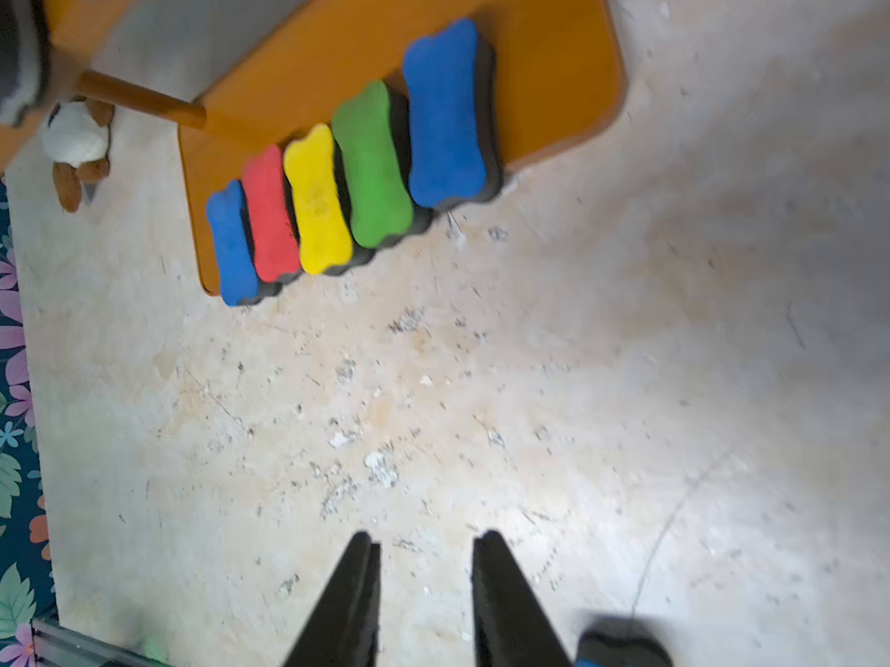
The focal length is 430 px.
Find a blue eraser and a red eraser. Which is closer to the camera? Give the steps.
Blue eraser: pixel (455, 164), depth ≈ 18.2 cm
Red eraser: pixel (278, 263), depth ≈ 24.3 cm
Comparison: 18.2 < 24.3
Closer: blue eraser
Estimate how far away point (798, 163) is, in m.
0.15
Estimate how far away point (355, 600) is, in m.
0.07
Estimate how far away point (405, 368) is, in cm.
23.6
